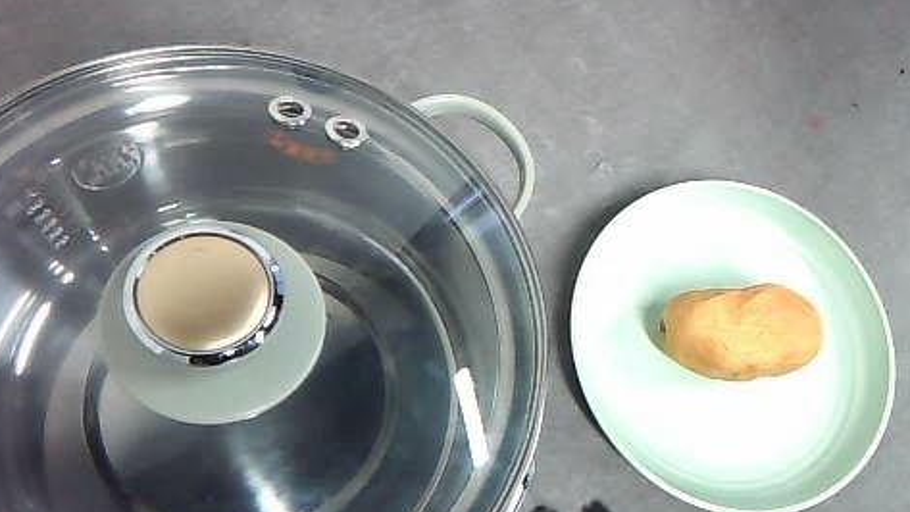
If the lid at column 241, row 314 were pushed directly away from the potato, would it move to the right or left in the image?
left
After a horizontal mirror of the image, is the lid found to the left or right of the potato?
right
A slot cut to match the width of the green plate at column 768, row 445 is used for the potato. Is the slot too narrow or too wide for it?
too wide
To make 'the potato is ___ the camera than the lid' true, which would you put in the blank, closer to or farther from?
farther from
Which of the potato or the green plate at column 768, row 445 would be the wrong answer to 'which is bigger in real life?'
the potato
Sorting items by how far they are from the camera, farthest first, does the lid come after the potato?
yes
